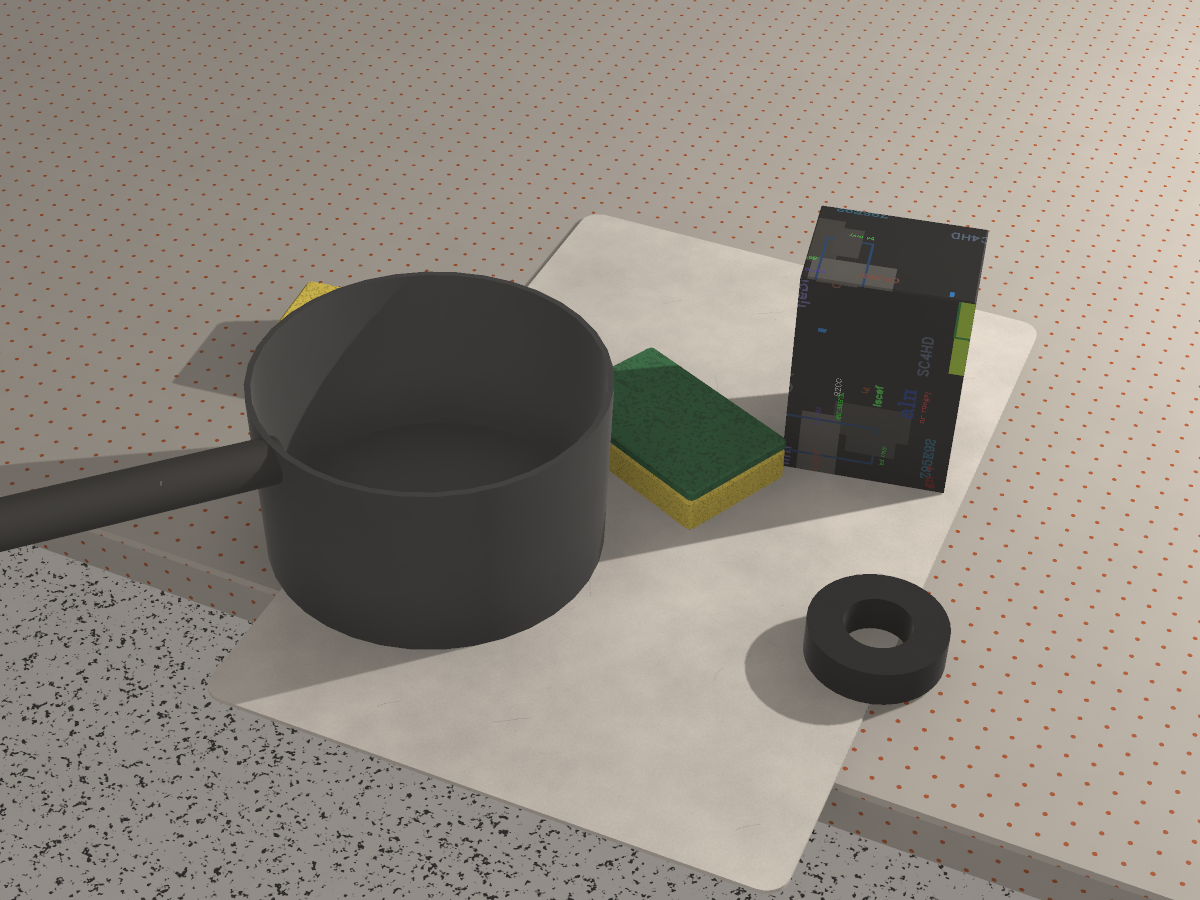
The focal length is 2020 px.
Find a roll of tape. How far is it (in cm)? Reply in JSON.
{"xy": [869, 664], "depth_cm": 90.1}
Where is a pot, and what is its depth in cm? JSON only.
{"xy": [400, 425], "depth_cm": 104.8}
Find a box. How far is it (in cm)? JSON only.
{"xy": [881, 347], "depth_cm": 97.5}
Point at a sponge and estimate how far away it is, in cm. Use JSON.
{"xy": [686, 441], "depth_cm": 100.9}
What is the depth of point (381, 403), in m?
1.03
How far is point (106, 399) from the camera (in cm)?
107.1
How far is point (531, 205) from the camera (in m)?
1.23
